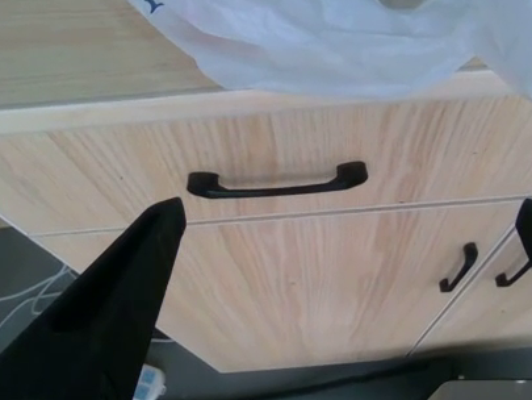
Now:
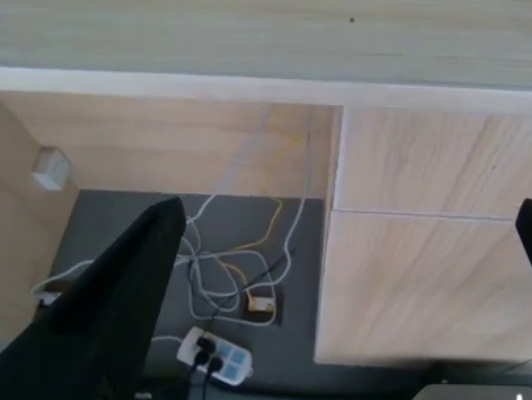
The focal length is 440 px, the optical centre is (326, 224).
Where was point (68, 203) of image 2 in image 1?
out of view
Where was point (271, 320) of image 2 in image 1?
hidden
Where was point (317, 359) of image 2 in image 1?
[218, 369]
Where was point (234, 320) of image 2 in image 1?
hidden
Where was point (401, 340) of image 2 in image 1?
[269, 342]
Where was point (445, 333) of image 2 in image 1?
[303, 330]
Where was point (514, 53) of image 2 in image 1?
[46, 68]
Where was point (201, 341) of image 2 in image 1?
hidden
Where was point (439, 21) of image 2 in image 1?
out of view
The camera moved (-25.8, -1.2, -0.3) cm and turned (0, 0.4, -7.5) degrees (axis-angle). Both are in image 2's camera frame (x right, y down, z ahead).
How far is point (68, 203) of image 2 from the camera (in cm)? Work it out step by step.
Same point in image 1: out of view, so can't triangulate
Depth by eye ≈ 111.9 cm
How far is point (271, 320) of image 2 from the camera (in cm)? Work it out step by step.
Same point in image 1: hidden, so can't triangulate
Depth by eye ≈ 104.1 cm
